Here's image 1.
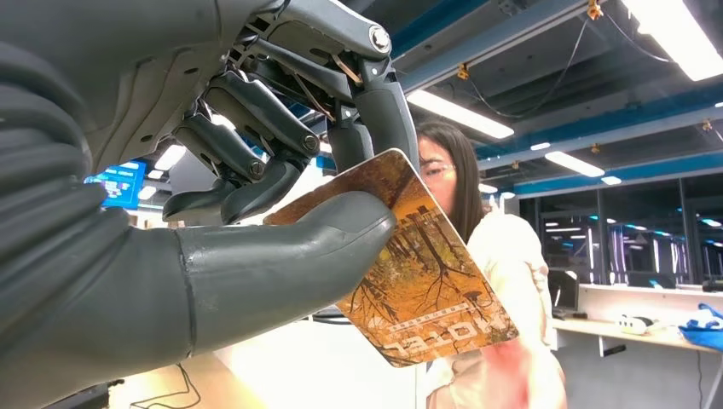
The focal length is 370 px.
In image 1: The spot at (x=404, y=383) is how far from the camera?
roughly 44.4 centimetres
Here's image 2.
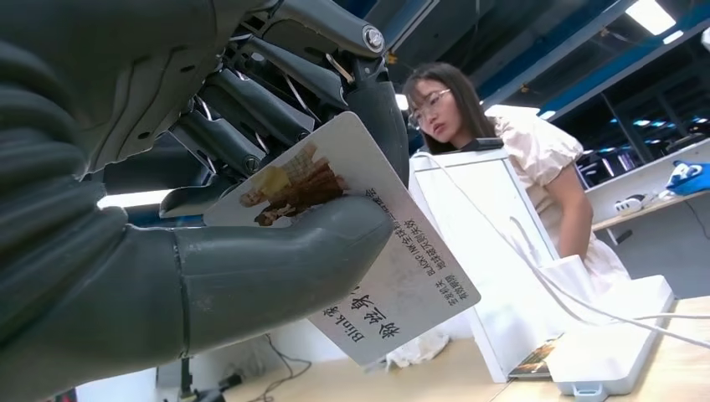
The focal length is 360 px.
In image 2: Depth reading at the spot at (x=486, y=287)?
roughly 38.7 centimetres
